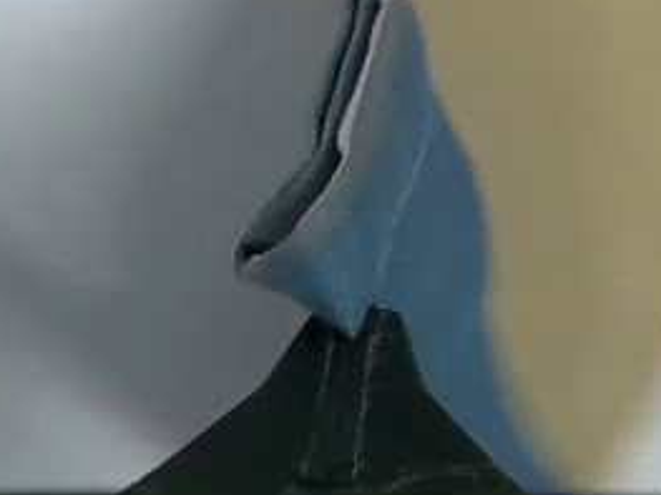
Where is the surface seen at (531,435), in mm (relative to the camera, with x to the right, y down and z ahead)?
(61, 57, 299)

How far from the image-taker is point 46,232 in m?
0.25

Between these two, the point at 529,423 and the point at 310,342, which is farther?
the point at 529,423

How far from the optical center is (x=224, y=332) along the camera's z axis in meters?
0.28

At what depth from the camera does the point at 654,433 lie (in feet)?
1.04

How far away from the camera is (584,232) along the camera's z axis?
29.2cm

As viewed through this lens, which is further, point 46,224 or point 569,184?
point 569,184

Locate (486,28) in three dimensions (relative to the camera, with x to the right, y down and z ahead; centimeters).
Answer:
(4.3, -6.0, 26.7)

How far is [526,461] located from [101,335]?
0.13 m

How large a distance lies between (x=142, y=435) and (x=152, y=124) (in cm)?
8.6

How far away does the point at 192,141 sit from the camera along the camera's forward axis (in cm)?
25.6

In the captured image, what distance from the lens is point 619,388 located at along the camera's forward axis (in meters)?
0.31

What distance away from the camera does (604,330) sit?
11.90 inches

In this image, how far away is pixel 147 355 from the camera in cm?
26.9

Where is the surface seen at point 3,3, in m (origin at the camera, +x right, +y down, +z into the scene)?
(-0.075, -0.056, 0.231)

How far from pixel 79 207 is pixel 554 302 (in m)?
0.14

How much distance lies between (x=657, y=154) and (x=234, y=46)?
134 mm

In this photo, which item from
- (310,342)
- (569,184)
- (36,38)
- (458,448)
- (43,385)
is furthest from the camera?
(569,184)

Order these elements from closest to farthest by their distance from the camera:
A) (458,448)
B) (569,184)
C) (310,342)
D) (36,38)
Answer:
1. (458,448)
2. (310,342)
3. (36,38)
4. (569,184)

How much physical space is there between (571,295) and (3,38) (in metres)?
0.17

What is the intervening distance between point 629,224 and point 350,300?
0.18 m

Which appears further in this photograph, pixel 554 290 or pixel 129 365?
pixel 554 290

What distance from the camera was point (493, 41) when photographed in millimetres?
268
